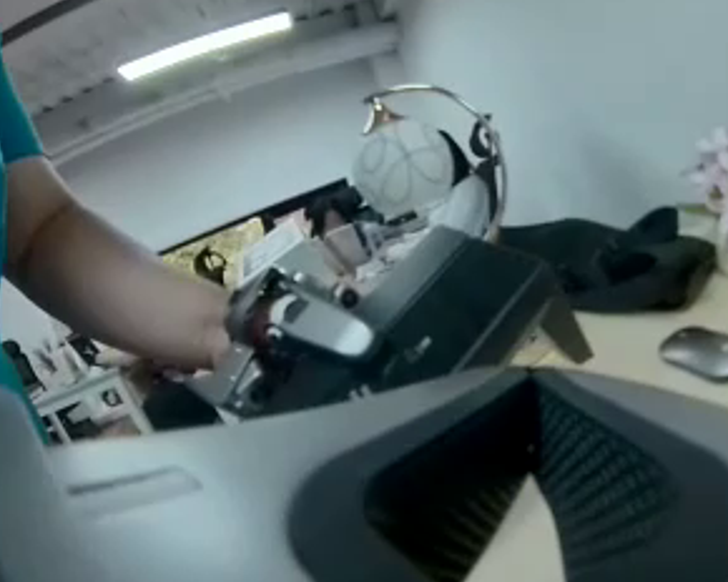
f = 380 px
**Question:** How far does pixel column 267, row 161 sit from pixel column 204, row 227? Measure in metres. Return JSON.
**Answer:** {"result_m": 0.89}

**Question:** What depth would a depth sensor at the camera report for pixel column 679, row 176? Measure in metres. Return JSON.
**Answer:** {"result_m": 0.89}

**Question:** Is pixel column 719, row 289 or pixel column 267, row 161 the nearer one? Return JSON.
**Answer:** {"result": "pixel column 719, row 289"}

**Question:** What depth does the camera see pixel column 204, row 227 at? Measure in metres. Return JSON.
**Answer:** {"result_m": 3.95}

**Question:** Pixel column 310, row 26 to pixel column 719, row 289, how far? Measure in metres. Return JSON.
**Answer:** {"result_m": 3.97}

